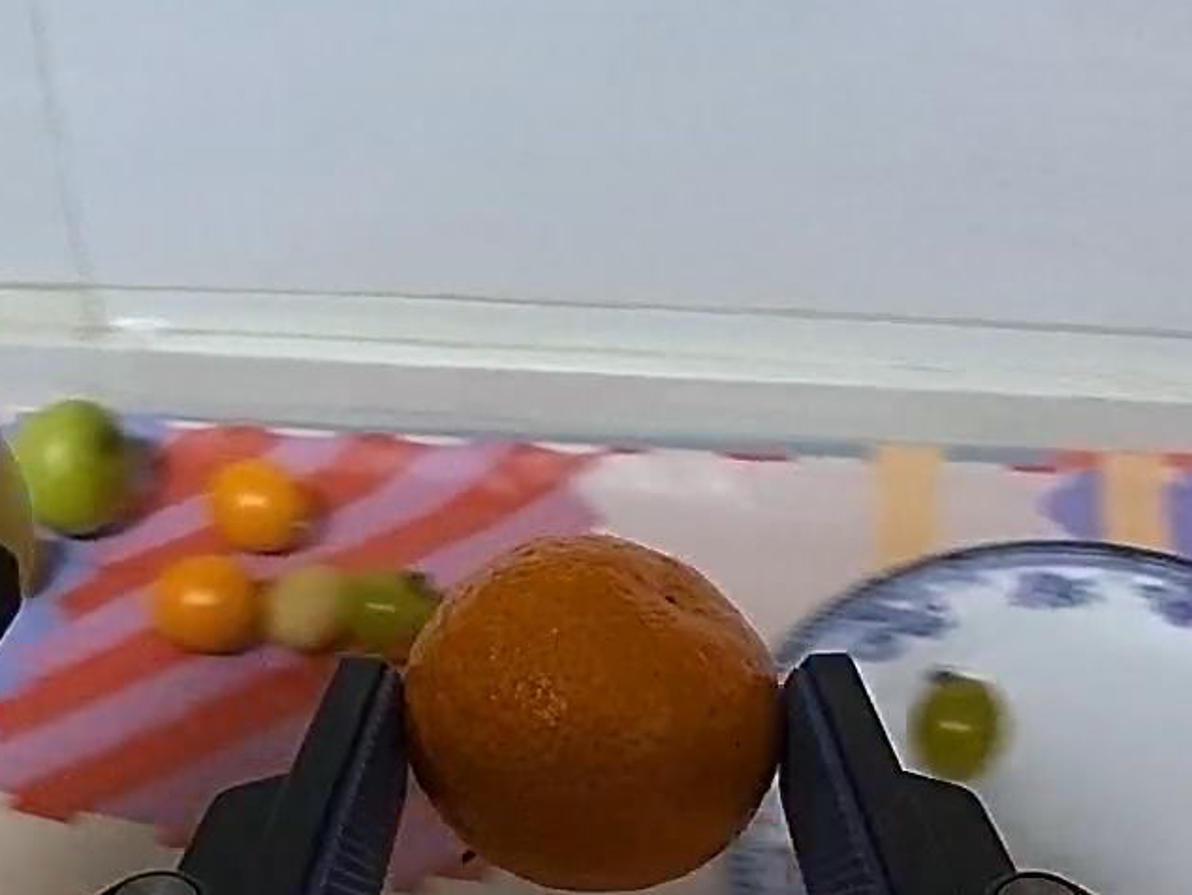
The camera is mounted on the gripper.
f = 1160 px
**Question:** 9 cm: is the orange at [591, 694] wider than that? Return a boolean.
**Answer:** False

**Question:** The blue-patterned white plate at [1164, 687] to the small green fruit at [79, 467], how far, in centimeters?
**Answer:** 36.1

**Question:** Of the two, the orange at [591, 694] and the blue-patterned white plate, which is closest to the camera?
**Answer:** orange

